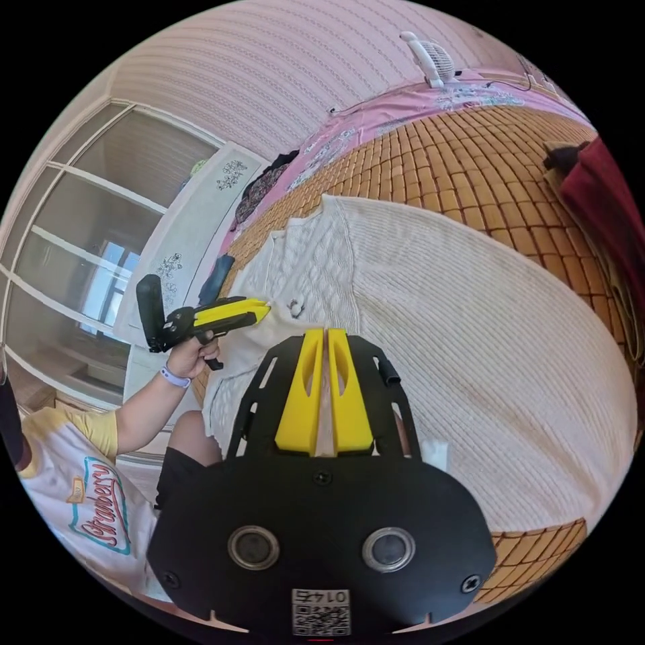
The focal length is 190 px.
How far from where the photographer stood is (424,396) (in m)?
0.128

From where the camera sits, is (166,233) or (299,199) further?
(166,233)

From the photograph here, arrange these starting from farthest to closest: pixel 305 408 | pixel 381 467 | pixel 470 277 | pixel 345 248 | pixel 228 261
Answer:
pixel 228 261 → pixel 345 248 → pixel 470 277 → pixel 305 408 → pixel 381 467

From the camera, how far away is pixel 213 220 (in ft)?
3.590

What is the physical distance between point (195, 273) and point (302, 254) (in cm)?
111.2

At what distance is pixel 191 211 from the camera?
0.990 metres

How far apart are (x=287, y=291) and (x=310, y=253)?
0.261ft

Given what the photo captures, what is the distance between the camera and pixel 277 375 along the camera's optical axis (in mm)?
83

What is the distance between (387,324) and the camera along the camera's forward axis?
169 mm

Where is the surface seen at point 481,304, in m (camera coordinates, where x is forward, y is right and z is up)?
(0.116, 0.122, 0.019)

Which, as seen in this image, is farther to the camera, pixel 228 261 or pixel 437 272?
pixel 228 261

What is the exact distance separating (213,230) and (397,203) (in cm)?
138.0

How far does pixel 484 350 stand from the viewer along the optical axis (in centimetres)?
10.7

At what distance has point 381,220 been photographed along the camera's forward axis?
0.219 m

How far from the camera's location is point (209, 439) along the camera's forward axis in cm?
40.6

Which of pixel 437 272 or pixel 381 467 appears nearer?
pixel 381 467

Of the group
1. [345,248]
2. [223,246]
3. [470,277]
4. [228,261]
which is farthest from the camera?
[223,246]

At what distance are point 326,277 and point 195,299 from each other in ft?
3.874

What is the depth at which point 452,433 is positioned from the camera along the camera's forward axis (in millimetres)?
104

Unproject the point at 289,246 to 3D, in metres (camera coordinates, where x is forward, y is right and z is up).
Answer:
(0.376, -0.074, 0.176)

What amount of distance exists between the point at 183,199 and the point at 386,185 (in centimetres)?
148.7

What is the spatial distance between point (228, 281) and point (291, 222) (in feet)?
1.397

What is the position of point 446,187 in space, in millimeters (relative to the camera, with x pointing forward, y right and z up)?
(167, 153, 177)
